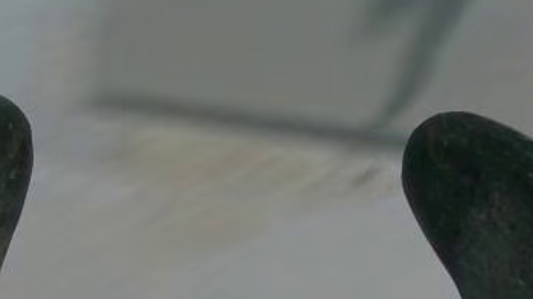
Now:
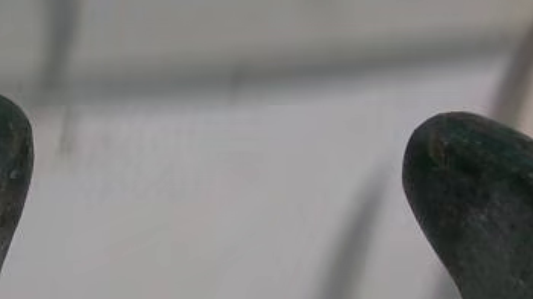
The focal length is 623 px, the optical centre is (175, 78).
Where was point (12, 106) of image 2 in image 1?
on the gripper
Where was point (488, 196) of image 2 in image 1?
on the gripper
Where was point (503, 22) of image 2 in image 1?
out of view
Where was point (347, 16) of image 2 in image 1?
out of view
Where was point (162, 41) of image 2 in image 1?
hidden
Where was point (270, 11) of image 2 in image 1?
out of view
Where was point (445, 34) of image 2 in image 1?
out of view
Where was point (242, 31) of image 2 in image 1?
out of view
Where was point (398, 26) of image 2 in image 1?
out of view
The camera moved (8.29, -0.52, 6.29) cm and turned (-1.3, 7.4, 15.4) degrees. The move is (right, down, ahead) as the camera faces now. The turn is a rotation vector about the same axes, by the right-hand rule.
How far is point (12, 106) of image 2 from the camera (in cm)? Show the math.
In image 1: it moves with the camera, so can't triangulate
Estimated depth ≈ 9.6 cm
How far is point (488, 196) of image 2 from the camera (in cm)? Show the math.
In image 1: it moves with the camera, so can't triangulate
Estimated depth ≈ 8.0 cm
